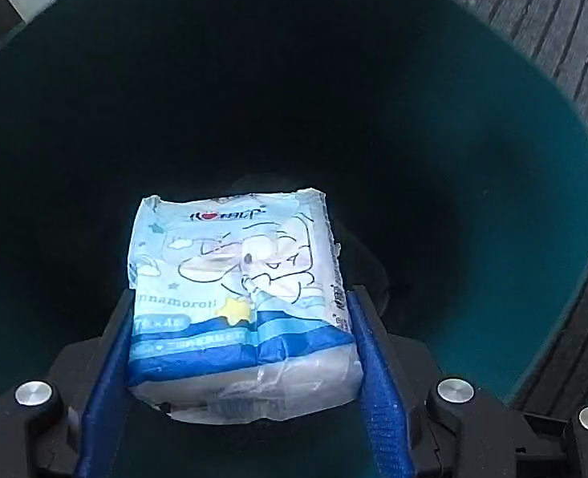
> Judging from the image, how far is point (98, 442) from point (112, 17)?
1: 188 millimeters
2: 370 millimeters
1
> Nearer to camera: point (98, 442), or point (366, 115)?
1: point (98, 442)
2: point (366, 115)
1
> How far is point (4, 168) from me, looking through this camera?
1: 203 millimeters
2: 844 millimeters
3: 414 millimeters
1
